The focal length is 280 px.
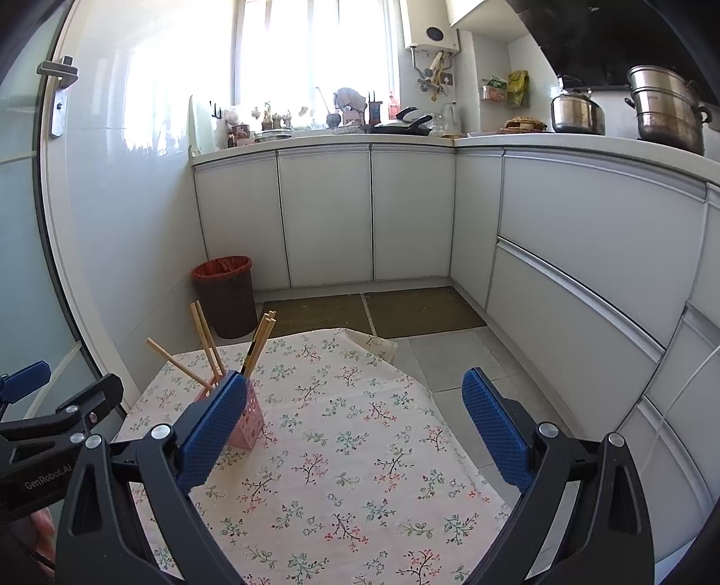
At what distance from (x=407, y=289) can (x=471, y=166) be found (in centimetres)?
69.9

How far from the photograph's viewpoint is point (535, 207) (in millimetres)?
668

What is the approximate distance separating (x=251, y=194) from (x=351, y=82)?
3.612 ft

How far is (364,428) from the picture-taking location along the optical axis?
423 mm

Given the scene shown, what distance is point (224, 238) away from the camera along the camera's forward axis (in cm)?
117.9

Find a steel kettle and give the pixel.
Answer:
(576, 113)

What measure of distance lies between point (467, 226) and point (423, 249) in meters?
0.262

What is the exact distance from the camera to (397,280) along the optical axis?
139.3cm

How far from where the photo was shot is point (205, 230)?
1146mm

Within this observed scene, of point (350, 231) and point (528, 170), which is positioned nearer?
point (528, 170)

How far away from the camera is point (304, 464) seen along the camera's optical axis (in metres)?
0.360

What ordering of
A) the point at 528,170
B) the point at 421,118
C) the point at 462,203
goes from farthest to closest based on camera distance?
the point at 462,203, the point at 421,118, the point at 528,170

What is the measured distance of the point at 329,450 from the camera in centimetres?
38.4

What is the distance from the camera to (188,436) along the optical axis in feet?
0.219

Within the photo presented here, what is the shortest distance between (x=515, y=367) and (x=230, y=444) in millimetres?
932

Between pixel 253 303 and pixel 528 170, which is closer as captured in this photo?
pixel 528 170

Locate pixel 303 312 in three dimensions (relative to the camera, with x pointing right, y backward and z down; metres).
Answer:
(-0.241, -1.281, 0.068)

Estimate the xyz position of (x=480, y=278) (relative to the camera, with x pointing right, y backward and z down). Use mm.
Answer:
(523, -1076, -80)
